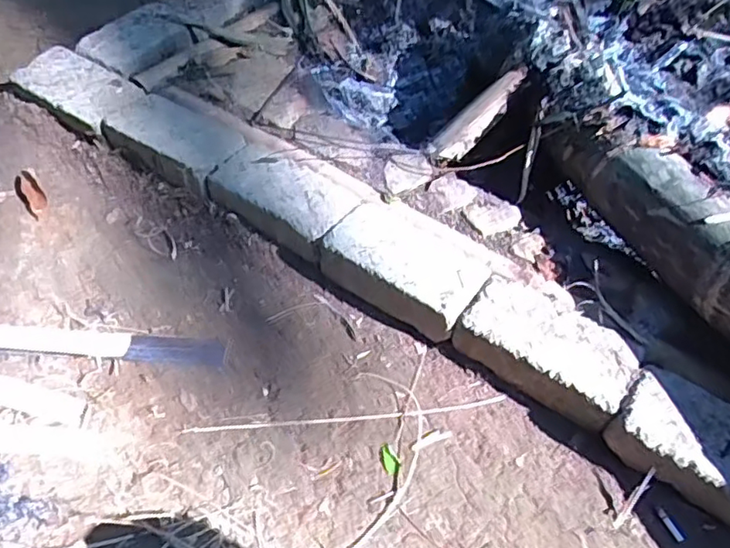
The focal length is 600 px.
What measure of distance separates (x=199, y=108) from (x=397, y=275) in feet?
1.53

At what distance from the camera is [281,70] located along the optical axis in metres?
1.08

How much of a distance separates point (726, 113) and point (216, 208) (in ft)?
2.92

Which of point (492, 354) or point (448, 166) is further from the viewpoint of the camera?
point (448, 166)

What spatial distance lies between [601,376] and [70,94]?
0.89m

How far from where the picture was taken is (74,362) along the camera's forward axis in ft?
2.48

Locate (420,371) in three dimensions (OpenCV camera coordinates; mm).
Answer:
(71, 123, 766)

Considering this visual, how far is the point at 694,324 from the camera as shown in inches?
28.86

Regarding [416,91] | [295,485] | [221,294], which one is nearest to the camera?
[295,485]

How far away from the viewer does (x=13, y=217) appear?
0.90m

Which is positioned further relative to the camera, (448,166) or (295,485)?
(448,166)

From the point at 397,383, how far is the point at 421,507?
0.15 m

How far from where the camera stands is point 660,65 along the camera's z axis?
44.51 inches

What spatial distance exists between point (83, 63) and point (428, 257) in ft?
2.25

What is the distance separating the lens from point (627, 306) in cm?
76.7

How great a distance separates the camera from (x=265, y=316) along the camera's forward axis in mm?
816

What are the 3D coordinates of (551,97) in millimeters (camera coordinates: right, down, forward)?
(290, -273, 930)

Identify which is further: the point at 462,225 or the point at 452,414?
the point at 462,225

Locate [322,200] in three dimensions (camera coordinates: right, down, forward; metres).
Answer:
(-0.059, -0.103, 0.853)

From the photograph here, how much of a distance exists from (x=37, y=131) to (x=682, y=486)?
1.04 m

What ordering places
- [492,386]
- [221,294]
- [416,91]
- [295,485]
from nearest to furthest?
1. [295,485]
2. [492,386]
3. [221,294]
4. [416,91]

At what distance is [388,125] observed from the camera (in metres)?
1.14

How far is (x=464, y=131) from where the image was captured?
38.62 inches
